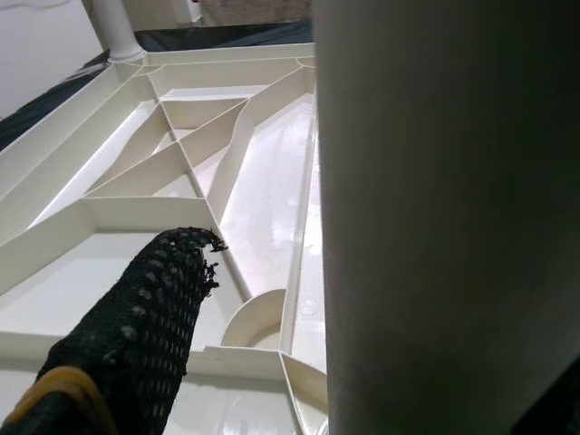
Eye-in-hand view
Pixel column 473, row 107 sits 5.1 centimetres from the camera.
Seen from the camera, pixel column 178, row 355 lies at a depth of 7.3 centimetres.
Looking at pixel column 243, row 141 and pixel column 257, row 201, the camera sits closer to pixel column 257, row 201.
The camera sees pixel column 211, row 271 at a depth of 9.9 centimetres.
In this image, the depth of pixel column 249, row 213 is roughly 27.5 centimetres.
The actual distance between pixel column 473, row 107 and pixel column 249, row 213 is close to 23.0 centimetres.
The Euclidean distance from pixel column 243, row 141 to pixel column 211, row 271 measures 25.6 centimetres.
